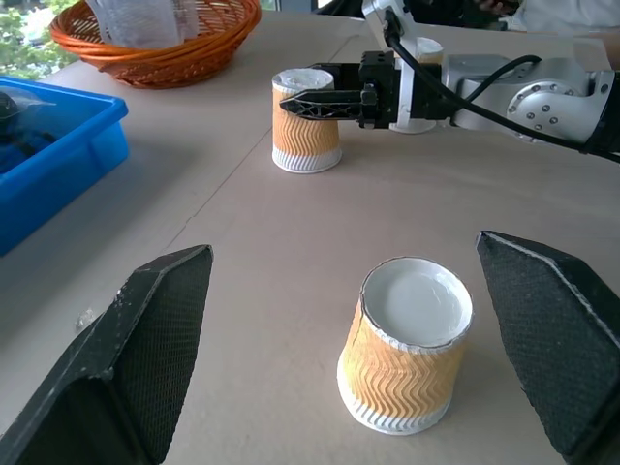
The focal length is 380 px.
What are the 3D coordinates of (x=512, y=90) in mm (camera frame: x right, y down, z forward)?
(157, -111, 291)

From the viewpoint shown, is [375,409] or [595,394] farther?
[375,409]

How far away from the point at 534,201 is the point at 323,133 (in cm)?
20.2

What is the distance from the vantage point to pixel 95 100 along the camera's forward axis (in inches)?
15.44

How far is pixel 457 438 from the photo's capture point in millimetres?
208

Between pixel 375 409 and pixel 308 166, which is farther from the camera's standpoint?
pixel 308 166

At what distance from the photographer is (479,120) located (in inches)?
12.35

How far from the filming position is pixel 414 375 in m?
0.18

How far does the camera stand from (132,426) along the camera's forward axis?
0.06 m

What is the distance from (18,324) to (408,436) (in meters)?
0.28

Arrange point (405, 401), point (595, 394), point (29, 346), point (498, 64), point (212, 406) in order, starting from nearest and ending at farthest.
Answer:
point (595, 394) < point (405, 401) < point (212, 406) < point (29, 346) < point (498, 64)

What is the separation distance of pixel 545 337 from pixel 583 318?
11 mm

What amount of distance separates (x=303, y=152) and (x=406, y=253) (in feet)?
0.48

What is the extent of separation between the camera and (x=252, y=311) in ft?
0.91

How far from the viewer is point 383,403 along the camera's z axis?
202 mm

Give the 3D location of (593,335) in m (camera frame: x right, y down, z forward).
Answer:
(0.047, 0.017, 0.062)

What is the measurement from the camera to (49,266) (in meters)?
0.32

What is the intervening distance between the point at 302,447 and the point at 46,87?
17.48 inches

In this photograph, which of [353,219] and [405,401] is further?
[353,219]

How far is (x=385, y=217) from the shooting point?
336 mm

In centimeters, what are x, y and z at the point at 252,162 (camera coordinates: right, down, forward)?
(-6.0, -7.6, 40.4)

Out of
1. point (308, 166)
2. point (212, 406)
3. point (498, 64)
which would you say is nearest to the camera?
point (212, 406)

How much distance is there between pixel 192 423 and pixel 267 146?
290 mm
